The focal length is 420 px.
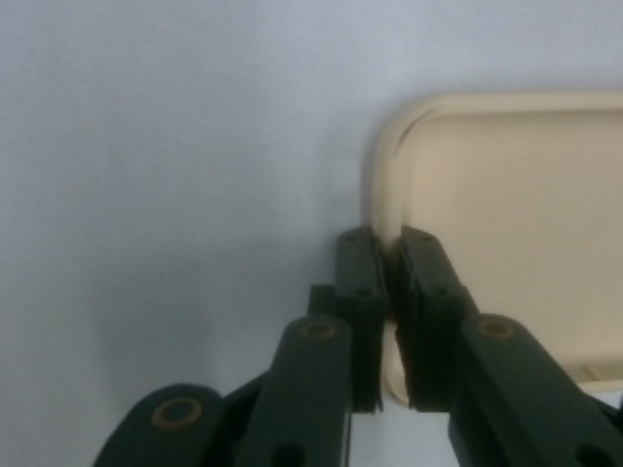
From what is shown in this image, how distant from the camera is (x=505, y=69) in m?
0.10

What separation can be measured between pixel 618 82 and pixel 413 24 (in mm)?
54

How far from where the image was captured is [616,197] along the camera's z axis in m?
0.11

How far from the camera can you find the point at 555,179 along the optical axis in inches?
4.12

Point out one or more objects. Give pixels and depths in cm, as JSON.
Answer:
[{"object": "beige phone case", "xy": [577, 234], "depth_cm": 11.0}]

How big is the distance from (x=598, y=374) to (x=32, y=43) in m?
0.17

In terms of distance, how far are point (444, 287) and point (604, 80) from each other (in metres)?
0.07

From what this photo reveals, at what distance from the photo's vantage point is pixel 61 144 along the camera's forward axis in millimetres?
96

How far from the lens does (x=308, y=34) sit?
3.57 inches

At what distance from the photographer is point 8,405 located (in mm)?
116

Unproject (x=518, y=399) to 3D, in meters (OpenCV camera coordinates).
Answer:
(0.026, 0.021, 0.050)

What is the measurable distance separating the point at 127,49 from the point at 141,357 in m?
0.07

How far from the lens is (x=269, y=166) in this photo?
10.0 cm

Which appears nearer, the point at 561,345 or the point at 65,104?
the point at 65,104

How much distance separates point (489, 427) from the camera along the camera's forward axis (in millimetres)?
56

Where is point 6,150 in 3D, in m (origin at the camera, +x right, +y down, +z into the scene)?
(-0.065, -0.018, 0.096)

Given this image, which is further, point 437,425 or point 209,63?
point 437,425
